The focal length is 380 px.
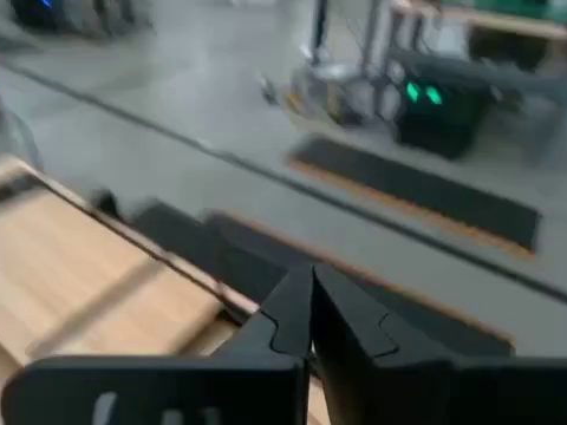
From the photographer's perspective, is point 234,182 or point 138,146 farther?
point 138,146

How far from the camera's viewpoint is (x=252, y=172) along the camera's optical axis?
240.9 centimetres

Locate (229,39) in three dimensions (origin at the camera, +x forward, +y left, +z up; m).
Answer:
(4.532, 0.642, 2.064)

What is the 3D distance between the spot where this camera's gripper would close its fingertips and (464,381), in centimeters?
7.4

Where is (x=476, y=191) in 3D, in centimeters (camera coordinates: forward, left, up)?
(237.5, -119.6, 12.9)

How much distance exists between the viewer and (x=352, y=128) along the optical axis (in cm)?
297.6

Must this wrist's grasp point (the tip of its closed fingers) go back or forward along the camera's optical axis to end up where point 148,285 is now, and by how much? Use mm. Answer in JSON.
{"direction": "forward", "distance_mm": 394}

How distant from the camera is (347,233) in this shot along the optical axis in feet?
6.583

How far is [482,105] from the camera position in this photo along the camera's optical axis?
2595mm

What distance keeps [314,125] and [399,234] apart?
4.252 ft

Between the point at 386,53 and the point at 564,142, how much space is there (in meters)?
1.574

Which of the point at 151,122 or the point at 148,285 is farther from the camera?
the point at 151,122

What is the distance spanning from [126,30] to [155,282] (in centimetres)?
500.7

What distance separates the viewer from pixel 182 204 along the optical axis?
211.9 cm

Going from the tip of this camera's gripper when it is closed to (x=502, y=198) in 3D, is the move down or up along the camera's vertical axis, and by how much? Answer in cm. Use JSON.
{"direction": "up", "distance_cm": 10.2}

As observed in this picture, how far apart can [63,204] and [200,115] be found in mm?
2521

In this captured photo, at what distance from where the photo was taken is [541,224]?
215.7 centimetres

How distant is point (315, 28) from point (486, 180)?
222.9 centimetres

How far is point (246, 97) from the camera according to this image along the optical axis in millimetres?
3327

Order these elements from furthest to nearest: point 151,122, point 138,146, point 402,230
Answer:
point 151,122 > point 138,146 > point 402,230

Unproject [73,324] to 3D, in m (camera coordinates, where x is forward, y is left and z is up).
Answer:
(0.451, 0.251, -0.134)

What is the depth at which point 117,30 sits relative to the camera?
14.477ft

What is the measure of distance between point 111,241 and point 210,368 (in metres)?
0.587

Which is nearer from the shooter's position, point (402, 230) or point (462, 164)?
point (402, 230)

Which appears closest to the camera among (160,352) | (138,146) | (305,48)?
(160,352)

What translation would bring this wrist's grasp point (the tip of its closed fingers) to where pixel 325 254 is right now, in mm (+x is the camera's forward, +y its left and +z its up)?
(1759, -195, -185)

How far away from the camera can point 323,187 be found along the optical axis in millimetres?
2320
